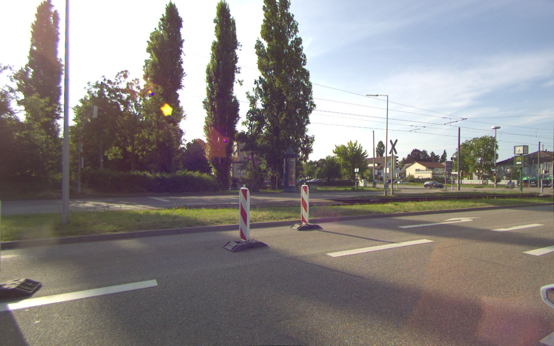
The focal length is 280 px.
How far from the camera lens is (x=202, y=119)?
41.7 m

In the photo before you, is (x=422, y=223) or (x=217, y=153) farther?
(x=217, y=153)

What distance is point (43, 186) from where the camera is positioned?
843 inches

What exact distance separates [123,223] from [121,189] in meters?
20.4

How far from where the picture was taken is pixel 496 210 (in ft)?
40.2

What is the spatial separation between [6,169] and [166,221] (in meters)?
20.9

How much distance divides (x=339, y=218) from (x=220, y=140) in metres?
34.5

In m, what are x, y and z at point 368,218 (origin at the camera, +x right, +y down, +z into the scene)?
(3.03, 1.40, 9.62)

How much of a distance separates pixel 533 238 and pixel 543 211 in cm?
743

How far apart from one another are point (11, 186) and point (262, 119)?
26097 millimetres

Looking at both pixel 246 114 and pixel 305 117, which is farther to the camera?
pixel 305 117

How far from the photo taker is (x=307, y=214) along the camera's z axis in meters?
8.85

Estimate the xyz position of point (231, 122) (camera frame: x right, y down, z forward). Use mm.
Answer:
(-6979, -7470, 41803)

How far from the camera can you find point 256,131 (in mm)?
42225

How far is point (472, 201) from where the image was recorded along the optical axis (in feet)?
47.3

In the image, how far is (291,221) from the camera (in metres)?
8.00

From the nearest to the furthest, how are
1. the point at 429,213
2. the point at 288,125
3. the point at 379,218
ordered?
the point at 379,218 < the point at 429,213 < the point at 288,125

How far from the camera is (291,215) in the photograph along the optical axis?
8375 millimetres

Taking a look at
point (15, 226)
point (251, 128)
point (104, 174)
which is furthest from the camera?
point (251, 128)

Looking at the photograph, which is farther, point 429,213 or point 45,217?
point 429,213

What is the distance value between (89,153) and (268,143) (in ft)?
80.4

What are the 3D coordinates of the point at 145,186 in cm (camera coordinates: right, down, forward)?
(-1236, 103, 2631)

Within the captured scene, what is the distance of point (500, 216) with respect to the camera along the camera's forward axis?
34.1 feet
